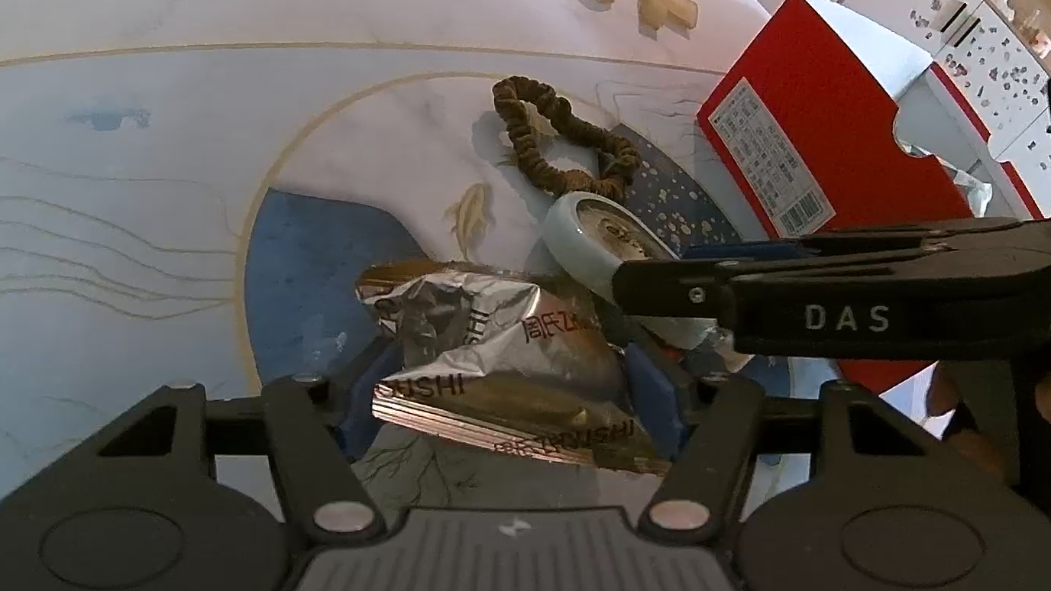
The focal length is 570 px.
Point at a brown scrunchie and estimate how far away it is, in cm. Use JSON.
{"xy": [516, 90], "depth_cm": 27.3}
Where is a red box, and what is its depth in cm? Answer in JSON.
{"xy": [800, 117], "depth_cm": 28.7}
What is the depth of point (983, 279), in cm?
9.1
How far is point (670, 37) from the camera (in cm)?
41.8
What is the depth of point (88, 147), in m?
0.175
